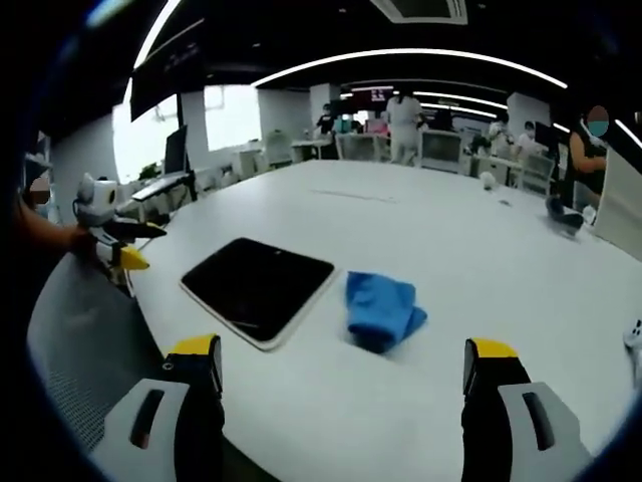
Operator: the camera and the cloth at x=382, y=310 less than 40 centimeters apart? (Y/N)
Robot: Y
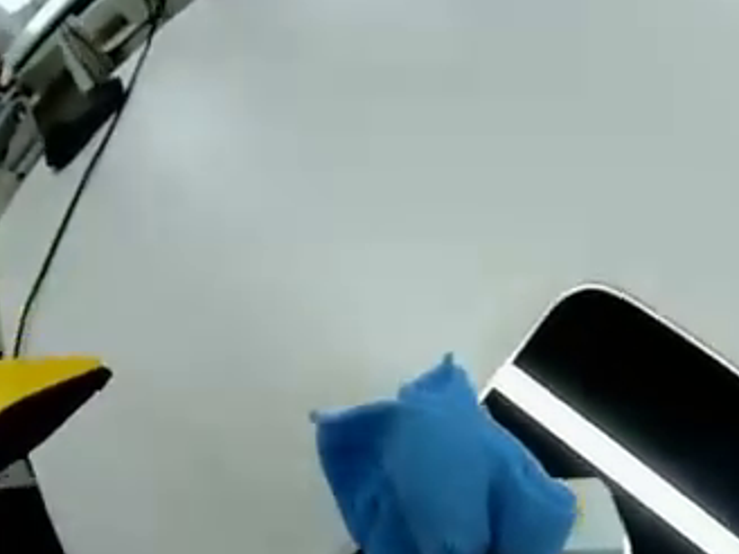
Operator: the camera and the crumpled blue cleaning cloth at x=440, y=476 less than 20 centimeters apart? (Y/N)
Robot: Y
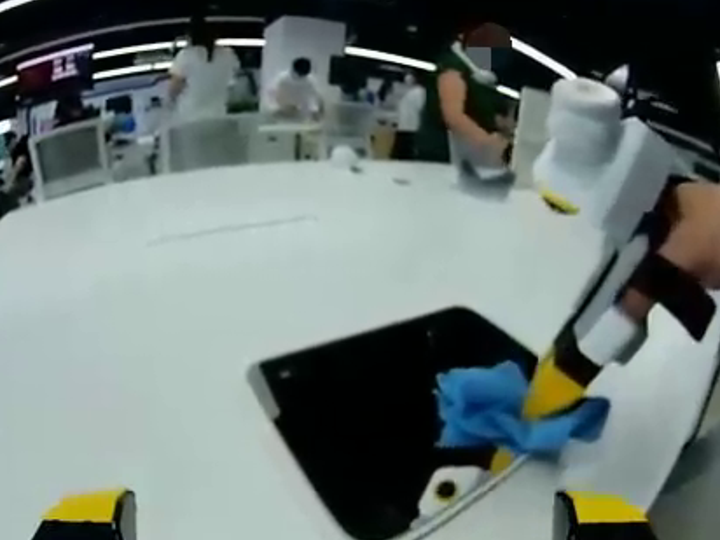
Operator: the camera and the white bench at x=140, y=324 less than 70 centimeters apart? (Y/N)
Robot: Y
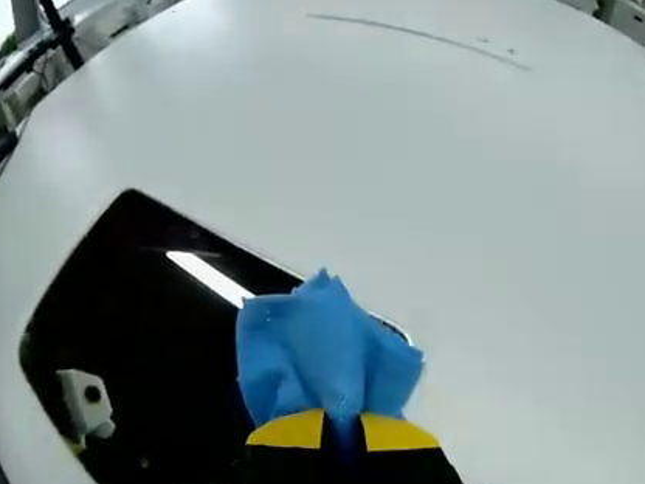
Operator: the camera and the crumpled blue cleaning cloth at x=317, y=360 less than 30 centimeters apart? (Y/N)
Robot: Y
